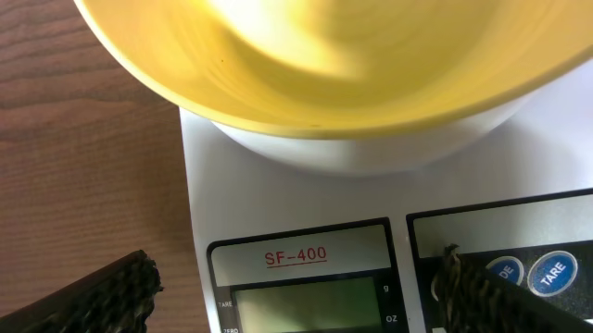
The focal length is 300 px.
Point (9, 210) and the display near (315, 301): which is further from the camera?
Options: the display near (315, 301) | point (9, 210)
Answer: point (9, 210)
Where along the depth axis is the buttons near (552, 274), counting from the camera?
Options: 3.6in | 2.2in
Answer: 3.6in
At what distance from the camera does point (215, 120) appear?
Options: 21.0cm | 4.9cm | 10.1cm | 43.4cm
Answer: 4.9cm
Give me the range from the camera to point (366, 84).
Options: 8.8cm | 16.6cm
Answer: 8.8cm
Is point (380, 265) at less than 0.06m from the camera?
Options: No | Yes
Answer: No
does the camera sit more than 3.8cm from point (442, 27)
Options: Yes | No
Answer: Yes
